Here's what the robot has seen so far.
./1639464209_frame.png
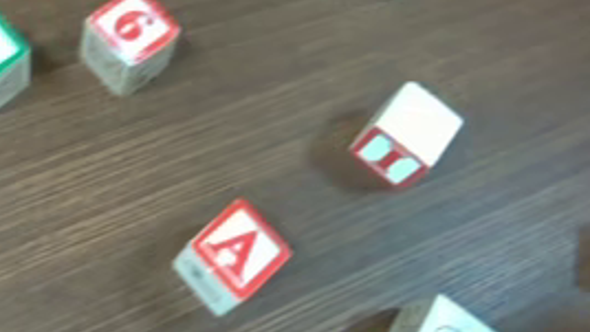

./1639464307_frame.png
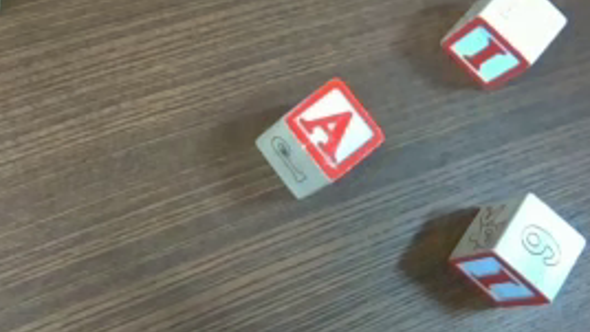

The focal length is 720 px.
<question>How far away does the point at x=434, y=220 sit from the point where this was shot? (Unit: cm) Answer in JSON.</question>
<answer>{"value_cm": 30.7}</answer>
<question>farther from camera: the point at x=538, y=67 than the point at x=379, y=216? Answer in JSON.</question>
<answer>{"value": true}</answer>
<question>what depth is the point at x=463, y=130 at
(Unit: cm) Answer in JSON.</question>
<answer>{"value_cm": 32.5}</answer>
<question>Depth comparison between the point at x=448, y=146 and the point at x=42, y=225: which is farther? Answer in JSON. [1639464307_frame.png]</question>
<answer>{"value": "point at x=448, y=146"}</answer>
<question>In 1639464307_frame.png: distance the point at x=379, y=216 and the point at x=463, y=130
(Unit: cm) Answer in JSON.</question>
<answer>{"value_cm": 5.8}</answer>
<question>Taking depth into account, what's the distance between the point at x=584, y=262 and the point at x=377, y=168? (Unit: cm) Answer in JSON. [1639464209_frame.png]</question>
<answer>{"value_cm": 10.8}</answer>
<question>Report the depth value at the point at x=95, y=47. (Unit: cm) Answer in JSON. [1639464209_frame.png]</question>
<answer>{"value_cm": 29.7}</answer>
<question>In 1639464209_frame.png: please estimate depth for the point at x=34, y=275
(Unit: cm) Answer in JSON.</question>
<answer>{"value_cm": 27.0}</answer>
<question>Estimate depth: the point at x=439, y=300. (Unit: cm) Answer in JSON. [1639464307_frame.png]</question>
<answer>{"value_cm": 29.9}</answer>
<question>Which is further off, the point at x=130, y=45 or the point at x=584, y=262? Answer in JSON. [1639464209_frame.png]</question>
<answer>{"value": "point at x=584, y=262"}</answer>
